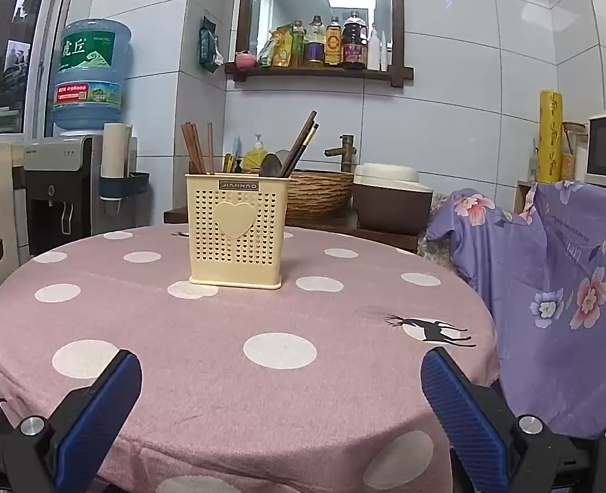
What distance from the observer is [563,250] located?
0.836 meters

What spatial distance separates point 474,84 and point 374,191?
2.589 ft

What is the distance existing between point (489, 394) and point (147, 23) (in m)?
1.394

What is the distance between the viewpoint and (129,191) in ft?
3.215

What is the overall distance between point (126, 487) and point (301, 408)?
0.496 ft

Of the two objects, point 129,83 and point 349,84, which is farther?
point 349,84

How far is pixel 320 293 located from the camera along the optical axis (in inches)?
19.28

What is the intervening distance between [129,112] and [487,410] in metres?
1.326

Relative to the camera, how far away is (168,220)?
1.077 m

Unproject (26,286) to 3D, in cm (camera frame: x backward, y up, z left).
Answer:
(-39.2, -5.7, 40.1)

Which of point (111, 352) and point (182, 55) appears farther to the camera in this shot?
point (182, 55)

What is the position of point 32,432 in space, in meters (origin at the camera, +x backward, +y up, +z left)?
(-0.056, -0.045, 0.064)

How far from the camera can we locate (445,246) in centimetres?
91.8

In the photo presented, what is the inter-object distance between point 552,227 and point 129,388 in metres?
1.209

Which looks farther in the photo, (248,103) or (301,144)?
(248,103)

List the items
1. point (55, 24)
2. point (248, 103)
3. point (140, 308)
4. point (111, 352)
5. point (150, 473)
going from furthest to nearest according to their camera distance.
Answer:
point (248, 103)
point (55, 24)
point (140, 308)
point (111, 352)
point (150, 473)

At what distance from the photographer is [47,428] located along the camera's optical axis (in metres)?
0.059

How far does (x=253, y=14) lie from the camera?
130.4cm

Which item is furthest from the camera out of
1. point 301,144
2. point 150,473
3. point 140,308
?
point 301,144

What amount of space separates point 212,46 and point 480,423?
53.28 inches

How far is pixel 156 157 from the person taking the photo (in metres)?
1.112

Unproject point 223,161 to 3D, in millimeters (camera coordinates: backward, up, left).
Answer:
(-1423, 358, 333)

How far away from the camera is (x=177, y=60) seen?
1019mm
